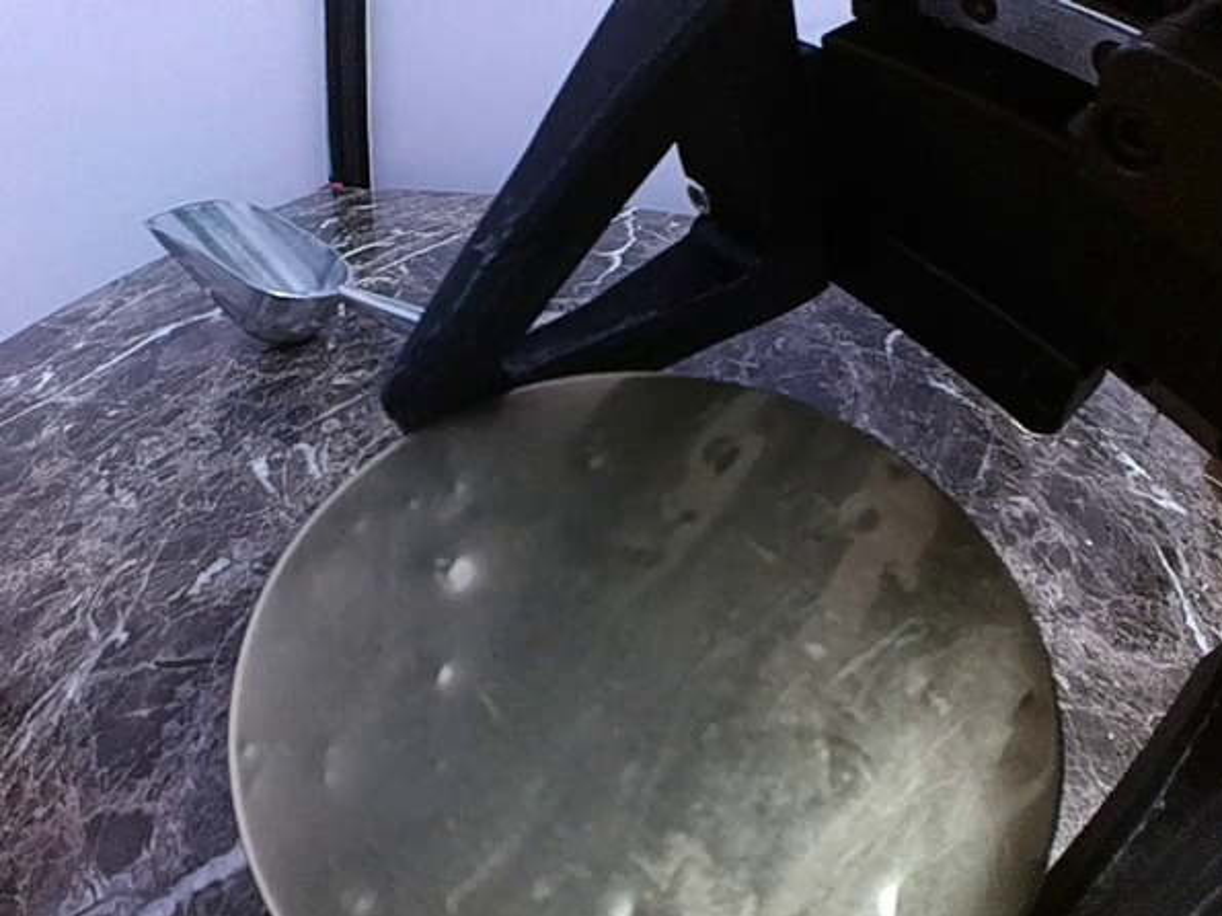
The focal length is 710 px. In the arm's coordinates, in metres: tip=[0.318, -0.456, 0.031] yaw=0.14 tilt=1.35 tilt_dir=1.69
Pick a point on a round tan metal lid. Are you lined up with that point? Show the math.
Round tan metal lid: at (637, 687)
Spot straight below the gripper: (658, 869)
Error right in the image: about -0.006 m
Error up in the image: about -0.002 m
Image right, in the arm's axes = (cos(yaw), sin(yaw)) = (cos(0.14), sin(0.14)) = (0.990, 0.140)
Image up, in the arm's axes = (-sin(yaw), cos(yaw)) = (-0.140, 0.990)
Move = error right * image right + error up * image up = -0.006 * (0.990, 0.140) + (-0.002) * (-0.140, 0.990) = (-0.006, -0.003) m
Goal = tip + move = (0.318, -0.456) + (-0.006, -0.003) = (0.312, -0.459) m
Length of the move = sqrt((-0.006)^2 + (-0.003)^2) = 0.007 m
Lined up (within 0.02 m)? 0.007 < 0.02, so yes
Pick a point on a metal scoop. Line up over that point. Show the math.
Metal scoop: at (239, 265)
Spot straight below the gripper: (658, 869)
Error right in the image: about -0.186 m
Error up in the image: about 0.238 m
Image right, in the arm's axes = (cos(yaw), sin(yaw)) = (cos(0.14), sin(0.14)) = (0.990, 0.140)
Image up, in the arm's axes = (-sin(yaw), cos(yaw)) = (-0.140, 0.990)
Move = error right * image right + error up * image up = -0.186 * (0.990, 0.140) + 0.238 * (-0.140, 0.990) = (-0.217, 0.210) m
Goal = tip + move = (0.318, -0.456) + (-0.217, 0.210) = (0.101, -0.246) m
Length of the move = sqrt((-0.217)^2 + 0.210^2) = 0.302 m
Already lined up (within 0.02 m)? 0.302 >= 0.02, so no
